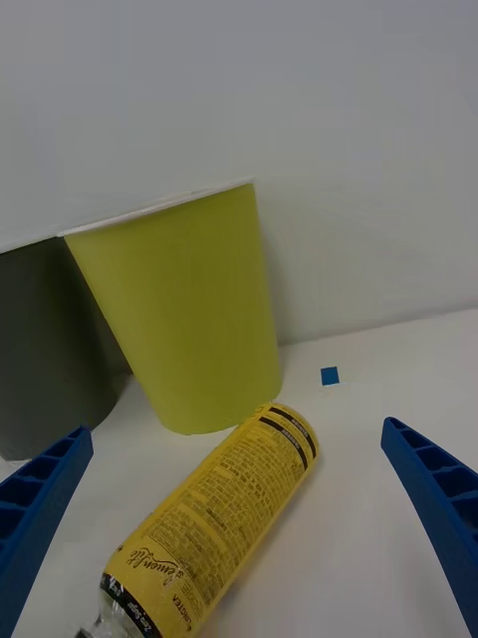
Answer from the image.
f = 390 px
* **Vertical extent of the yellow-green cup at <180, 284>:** 22.5 cm.
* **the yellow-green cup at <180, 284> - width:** 15.8 cm.
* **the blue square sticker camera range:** 44.8 cm.
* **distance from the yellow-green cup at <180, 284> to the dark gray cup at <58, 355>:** 19.0 cm.
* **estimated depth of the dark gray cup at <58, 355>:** 43.1 cm.
